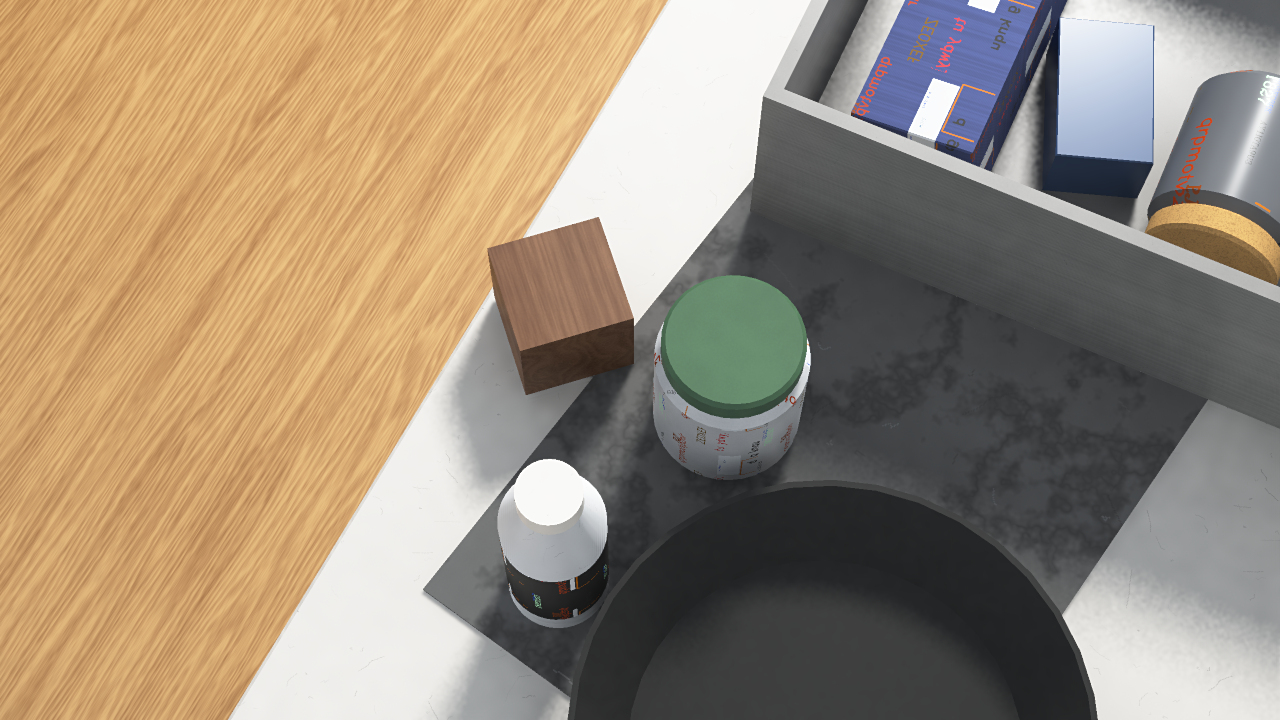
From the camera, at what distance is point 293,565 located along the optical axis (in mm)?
1878

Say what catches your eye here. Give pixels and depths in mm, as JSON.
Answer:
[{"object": "bottle", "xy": [554, 544], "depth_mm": 916}, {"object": "block", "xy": [1099, 108], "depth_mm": 1074}]

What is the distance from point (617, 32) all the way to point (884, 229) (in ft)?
3.551

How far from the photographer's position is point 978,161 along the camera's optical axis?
104.6 cm

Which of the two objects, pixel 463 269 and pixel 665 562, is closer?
pixel 665 562

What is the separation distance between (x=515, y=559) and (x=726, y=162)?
0.927ft

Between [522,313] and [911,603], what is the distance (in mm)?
233

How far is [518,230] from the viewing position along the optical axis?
2007mm

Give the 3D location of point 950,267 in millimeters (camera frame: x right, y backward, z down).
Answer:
(156, -1055, -46)

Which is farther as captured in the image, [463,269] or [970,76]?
[463,269]

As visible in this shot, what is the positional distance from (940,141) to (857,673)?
10.24 inches

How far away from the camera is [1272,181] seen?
1.021 m

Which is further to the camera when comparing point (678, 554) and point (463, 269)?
point (463, 269)

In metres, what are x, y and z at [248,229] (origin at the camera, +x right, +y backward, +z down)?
(-0.373, -2.006, -0.124)

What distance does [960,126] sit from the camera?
102.7 centimetres

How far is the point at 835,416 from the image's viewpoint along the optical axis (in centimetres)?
105.4

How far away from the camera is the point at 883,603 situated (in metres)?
1.013

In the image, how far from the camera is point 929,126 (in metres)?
1.029
